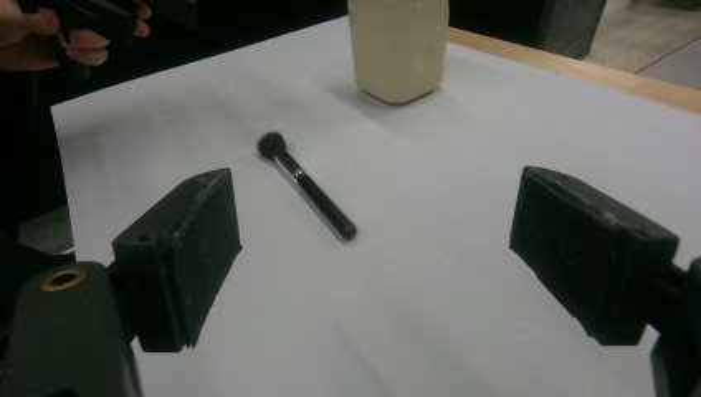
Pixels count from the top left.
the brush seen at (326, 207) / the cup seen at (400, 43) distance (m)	0.183
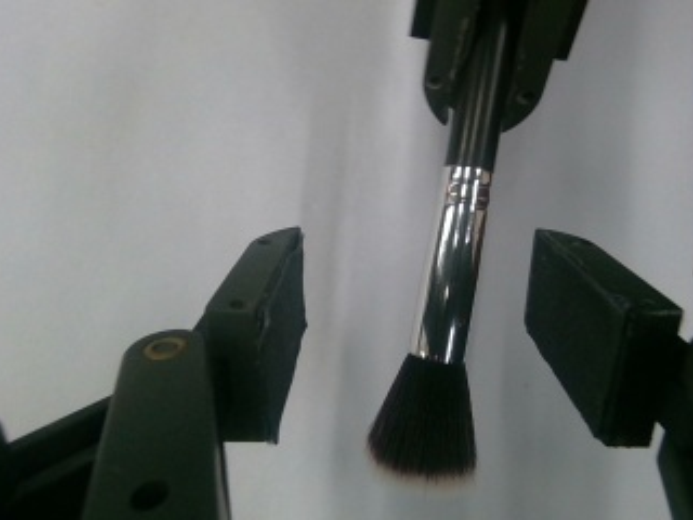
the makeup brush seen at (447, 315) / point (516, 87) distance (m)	0.055
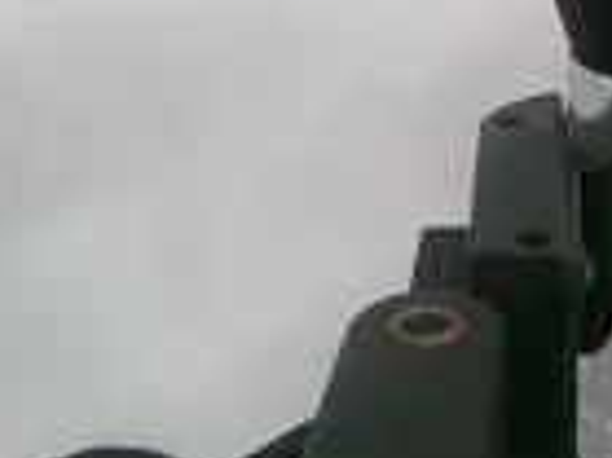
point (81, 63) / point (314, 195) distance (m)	0.051
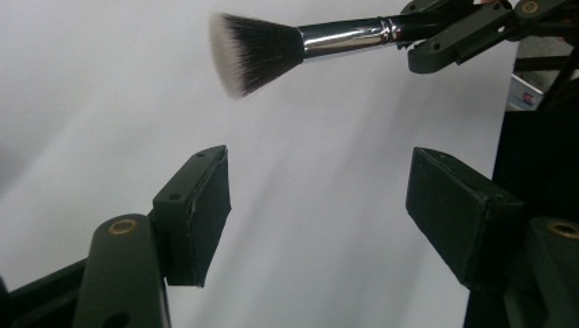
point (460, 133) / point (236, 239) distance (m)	0.197
